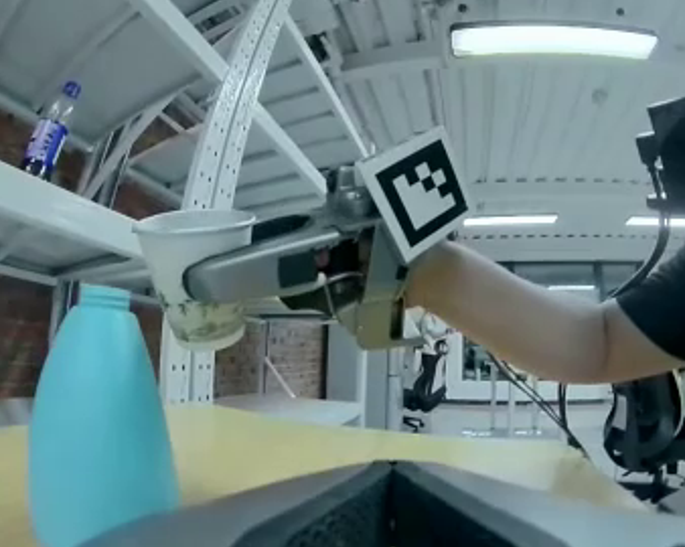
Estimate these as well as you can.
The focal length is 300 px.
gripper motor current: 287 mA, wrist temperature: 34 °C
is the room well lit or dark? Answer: it's well lit, with bright light fixtures on the ceiling.
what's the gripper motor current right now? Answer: the gripper motor current is 287 mA.
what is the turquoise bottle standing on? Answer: it's standing on the yellow table.
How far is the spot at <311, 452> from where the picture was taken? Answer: 12.2 inches.
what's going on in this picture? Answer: someone's arm is working a hand-held gripper with a black and white marker on it, holding a paper cup above a yellow table near a turquoise bottle and some white shelving.
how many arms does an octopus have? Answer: an octopus has eight arms.
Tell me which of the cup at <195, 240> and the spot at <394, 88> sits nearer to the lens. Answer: The cup at <195, 240>.
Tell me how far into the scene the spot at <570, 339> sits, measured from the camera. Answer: 9.2 inches.
